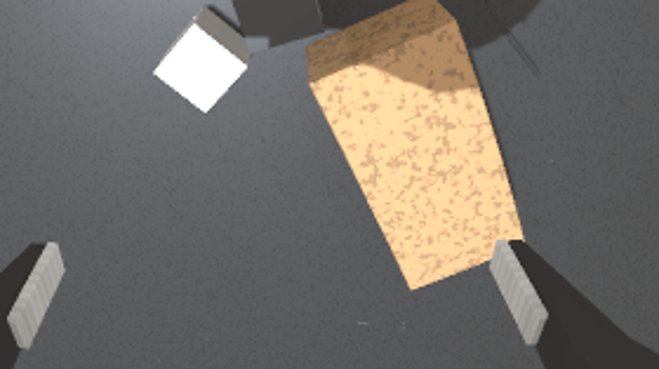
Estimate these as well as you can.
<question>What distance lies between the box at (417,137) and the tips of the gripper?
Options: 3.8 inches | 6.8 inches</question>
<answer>6.8 inches</answer>
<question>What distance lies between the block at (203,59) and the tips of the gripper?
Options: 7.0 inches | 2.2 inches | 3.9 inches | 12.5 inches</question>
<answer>7.0 inches</answer>
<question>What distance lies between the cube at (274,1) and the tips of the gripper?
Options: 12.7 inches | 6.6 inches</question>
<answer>6.6 inches</answer>
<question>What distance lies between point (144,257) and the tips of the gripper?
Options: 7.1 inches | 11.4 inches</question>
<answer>11.4 inches</answer>
